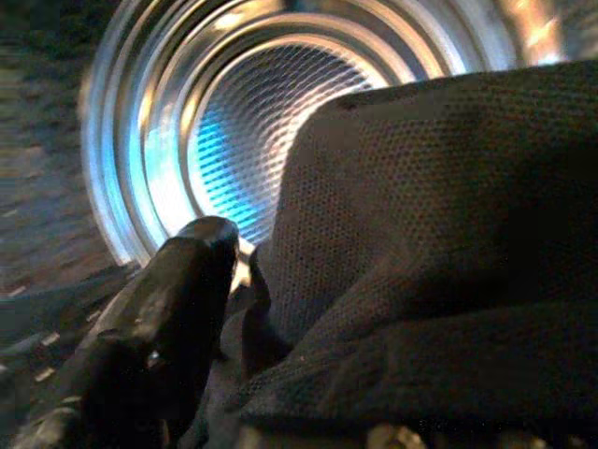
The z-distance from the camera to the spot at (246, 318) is 8 cm.
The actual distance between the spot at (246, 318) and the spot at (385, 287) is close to 3 cm.
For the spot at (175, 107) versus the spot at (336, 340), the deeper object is the spot at (175, 107).
